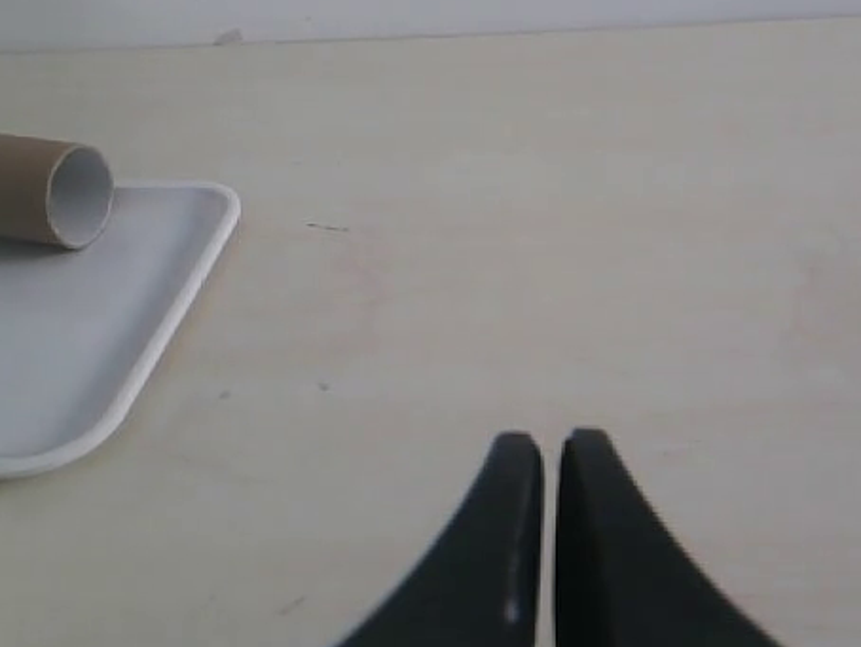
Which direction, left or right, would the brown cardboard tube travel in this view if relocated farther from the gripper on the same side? Left.
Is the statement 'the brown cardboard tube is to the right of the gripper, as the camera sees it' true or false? False.
